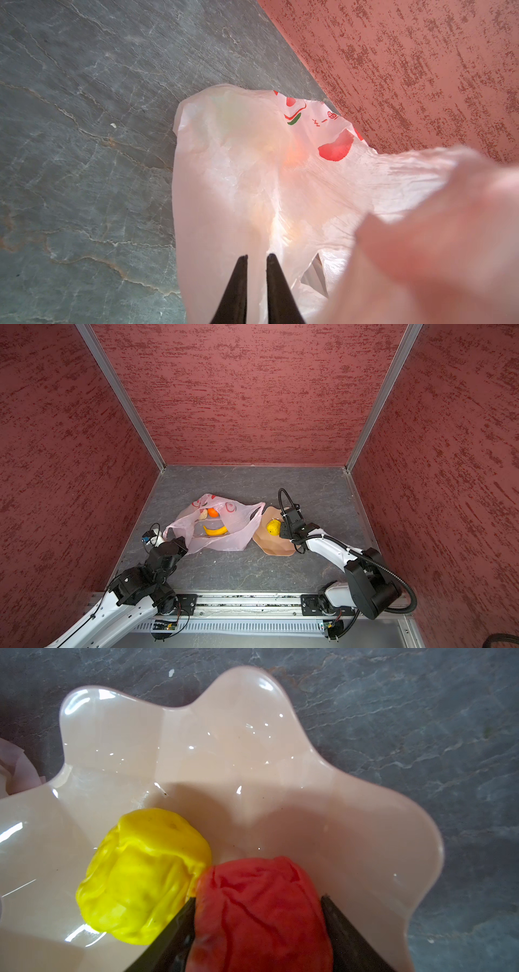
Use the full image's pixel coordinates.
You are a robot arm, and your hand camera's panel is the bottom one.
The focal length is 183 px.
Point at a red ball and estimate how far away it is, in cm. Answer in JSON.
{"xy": [261, 928], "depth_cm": 6.7}
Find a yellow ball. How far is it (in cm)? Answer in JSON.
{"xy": [143, 875], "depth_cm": 9.0}
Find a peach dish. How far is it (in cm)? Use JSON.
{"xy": [252, 760], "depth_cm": 11.5}
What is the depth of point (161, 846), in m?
0.097
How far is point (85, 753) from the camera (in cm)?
11.2
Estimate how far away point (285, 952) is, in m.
0.065
